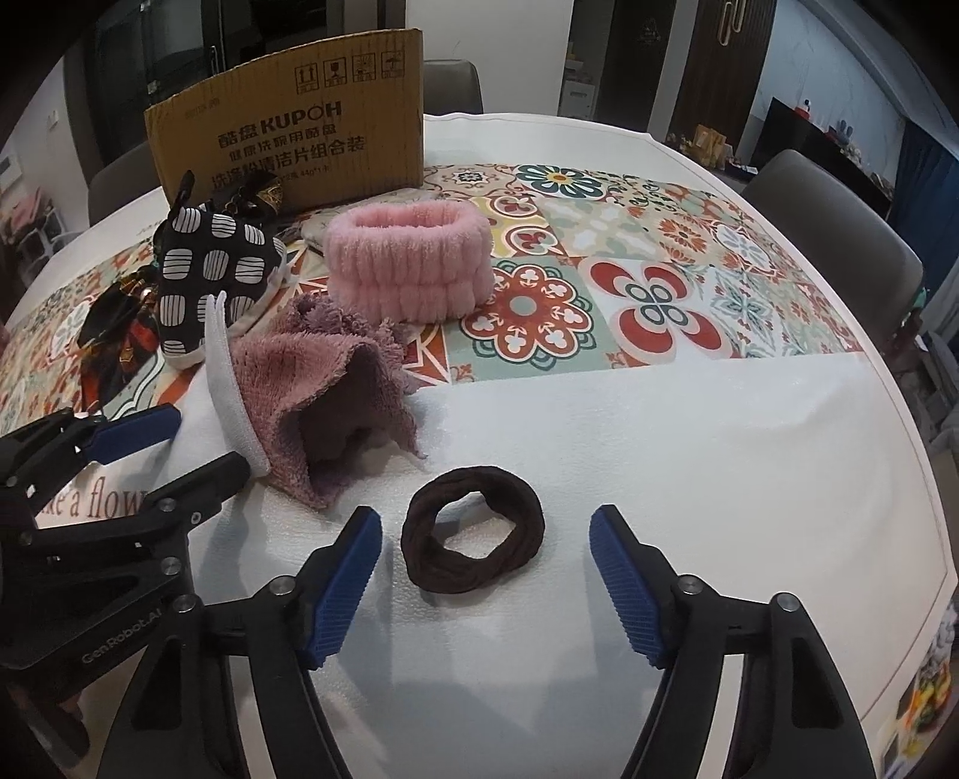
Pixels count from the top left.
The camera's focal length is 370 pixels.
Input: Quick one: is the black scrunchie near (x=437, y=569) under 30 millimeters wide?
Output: no
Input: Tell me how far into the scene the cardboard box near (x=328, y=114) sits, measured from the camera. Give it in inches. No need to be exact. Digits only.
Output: 7
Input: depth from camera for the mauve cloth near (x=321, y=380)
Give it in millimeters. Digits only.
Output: 108
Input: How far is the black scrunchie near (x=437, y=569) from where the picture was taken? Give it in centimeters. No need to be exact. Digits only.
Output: 11
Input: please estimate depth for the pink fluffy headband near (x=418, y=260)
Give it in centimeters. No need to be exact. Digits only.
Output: 15
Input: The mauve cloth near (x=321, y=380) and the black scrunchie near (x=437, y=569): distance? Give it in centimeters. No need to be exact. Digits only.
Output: 7
